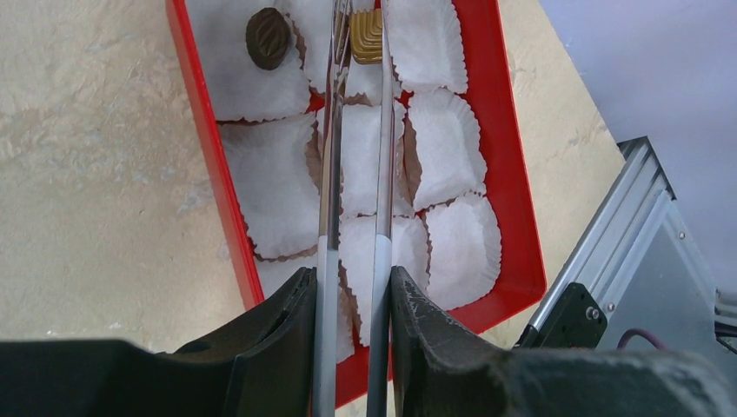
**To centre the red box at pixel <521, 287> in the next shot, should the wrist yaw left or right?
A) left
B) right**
B

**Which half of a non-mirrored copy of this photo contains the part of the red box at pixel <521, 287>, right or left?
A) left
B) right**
B

